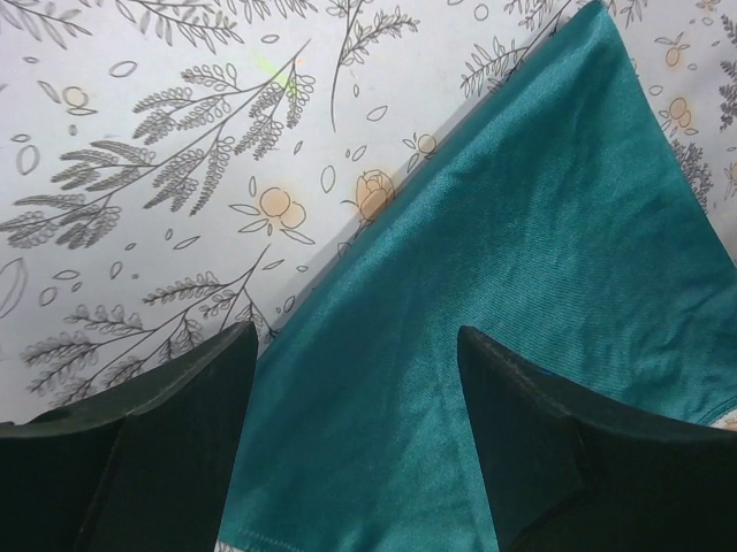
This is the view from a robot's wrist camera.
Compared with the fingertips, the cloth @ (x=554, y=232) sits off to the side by 88 millimetres to the right.
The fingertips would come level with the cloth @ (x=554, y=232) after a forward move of 63 millimetres.
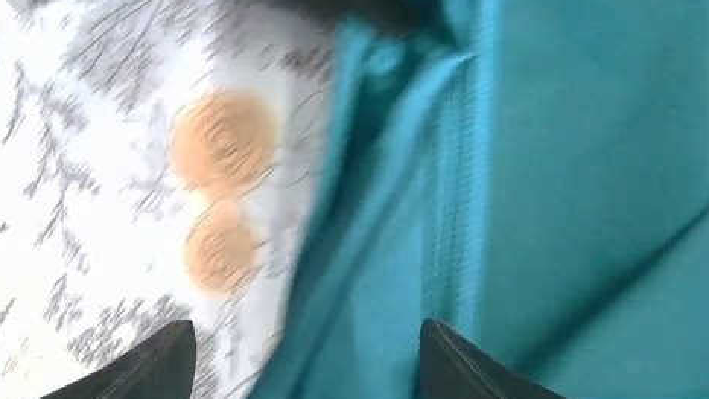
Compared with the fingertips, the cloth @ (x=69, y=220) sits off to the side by 92 millimetres to the left.
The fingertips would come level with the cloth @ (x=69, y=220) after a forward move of 78 millimetres.
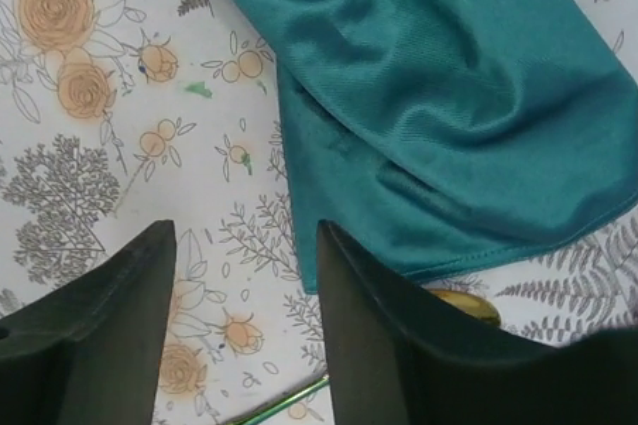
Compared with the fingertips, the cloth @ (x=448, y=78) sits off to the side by 83 millimetres to the right.
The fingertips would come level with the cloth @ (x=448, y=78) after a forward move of 91 millimetres.
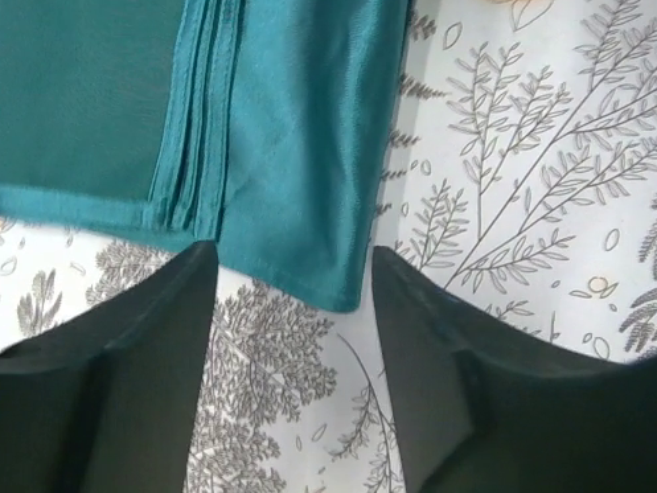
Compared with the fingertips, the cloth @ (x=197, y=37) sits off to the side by 34 millimetres to the left.
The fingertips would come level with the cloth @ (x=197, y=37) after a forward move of 77 millimetres.
